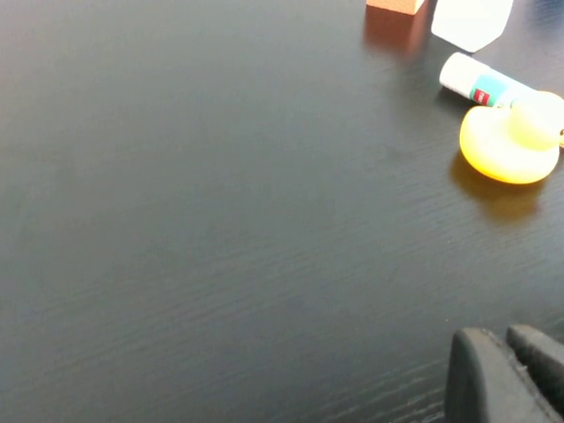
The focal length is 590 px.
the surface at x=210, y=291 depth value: 27 cm.
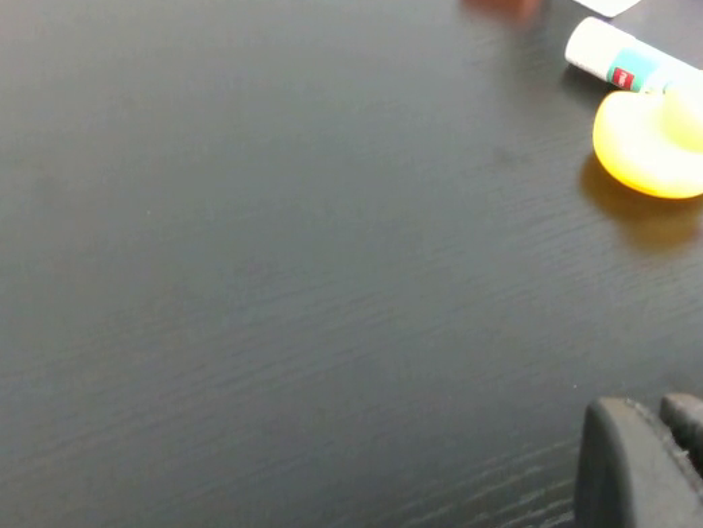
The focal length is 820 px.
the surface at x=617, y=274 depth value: 29 cm.
